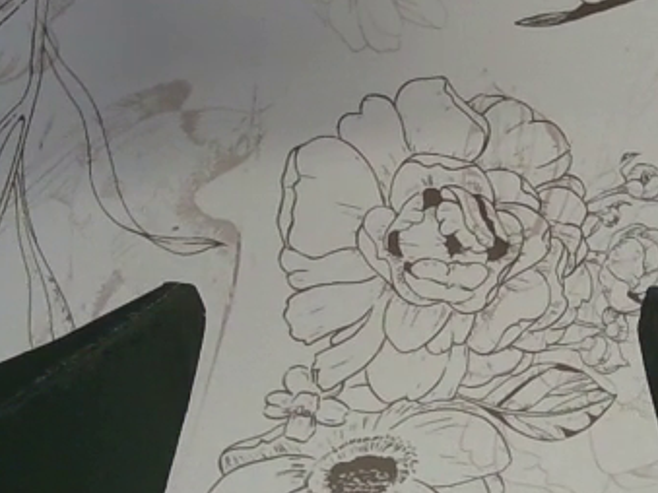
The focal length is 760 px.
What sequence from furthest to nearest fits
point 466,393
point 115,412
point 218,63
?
point 466,393 > point 218,63 > point 115,412

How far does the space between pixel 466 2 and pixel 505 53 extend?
2.1 cm

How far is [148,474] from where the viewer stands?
13.1cm

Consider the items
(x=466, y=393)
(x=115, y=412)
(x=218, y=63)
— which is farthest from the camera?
(x=466, y=393)

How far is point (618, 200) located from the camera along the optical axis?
256mm

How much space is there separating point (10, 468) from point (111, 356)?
0.03 meters

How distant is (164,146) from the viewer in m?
0.23

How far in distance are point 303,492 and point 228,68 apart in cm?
13.4

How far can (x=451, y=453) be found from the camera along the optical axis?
254 mm

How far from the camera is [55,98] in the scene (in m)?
0.23

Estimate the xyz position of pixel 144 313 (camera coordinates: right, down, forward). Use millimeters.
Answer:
(-30, 11, 131)

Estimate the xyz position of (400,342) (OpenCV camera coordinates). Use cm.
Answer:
(2.4, 3.1, 24.8)

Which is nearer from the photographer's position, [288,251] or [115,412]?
[115,412]

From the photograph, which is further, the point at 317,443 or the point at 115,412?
the point at 317,443

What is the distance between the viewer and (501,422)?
0.26 meters

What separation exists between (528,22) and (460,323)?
0.10m

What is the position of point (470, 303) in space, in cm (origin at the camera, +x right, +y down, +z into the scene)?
(4.7, 1.9, 25.1)

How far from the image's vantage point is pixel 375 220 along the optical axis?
0.24 meters

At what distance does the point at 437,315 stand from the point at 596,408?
69 millimetres

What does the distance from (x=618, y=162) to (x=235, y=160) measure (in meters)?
0.13

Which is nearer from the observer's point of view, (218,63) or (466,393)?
(218,63)

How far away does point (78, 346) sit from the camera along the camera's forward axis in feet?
0.38

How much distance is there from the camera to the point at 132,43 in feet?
0.75
